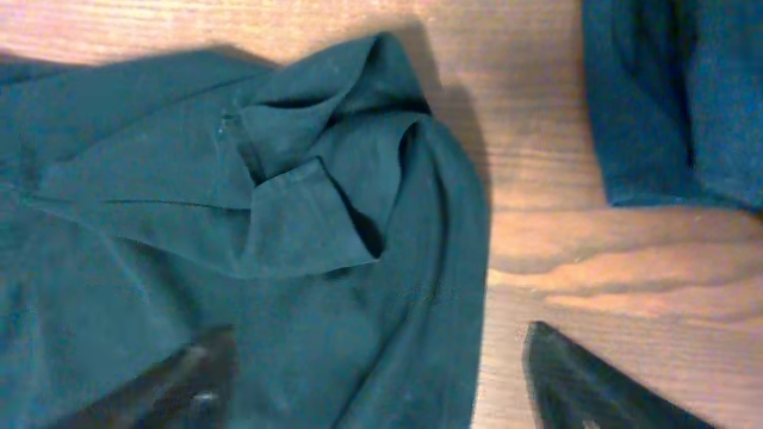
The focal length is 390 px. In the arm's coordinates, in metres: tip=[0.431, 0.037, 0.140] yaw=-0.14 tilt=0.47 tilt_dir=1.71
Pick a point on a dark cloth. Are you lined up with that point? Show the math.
Dark cloth: at (240, 192)
Going straight down, the gripper lands at: (411, 274)
Offset right in the picture ≈ -0.109 m
Offset up in the picture ≈ 0.050 m
Picture right, in the arm's axes = (cos(yaw), sin(yaw)) = (cos(-0.14), sin(-0.14)) = (0.990, -0.140)
Picture up, in the arm's axes = (-sin(yaw), cos(yaw)) = (0.140, 0.990)
Move = offset right × picture right + offset up × picture up = -0.109 × (0.990, -0.140) + 0.050 × (0.140, 0.990) = (-0.101, 0.065) m
Target = tip + move = (0.431, 0.037) + (-0.101, 0.065) = (0.330, 0.102) m
Length of the move = √((-0.101)² + 0.065²) = 0.120 m
Lined up (within 0.02 m)? 0.120 ≥ 0.02, so no
